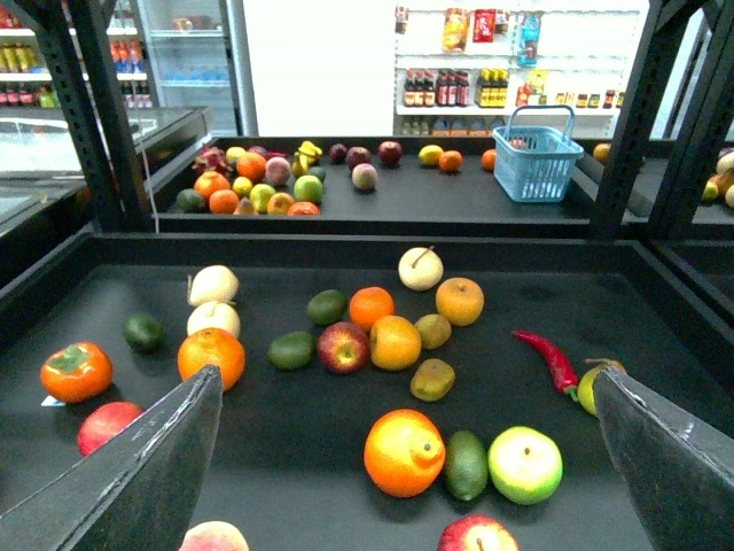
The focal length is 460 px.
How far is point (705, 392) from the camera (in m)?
0.69
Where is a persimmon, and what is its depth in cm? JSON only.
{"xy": [76, 370], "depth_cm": 63.7}
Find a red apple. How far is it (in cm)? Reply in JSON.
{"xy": [344, 348], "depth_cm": 68.6}
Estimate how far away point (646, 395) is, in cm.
8.6
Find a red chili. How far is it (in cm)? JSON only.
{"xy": [548, 355], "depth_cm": 72.9}
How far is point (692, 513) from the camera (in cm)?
7.4
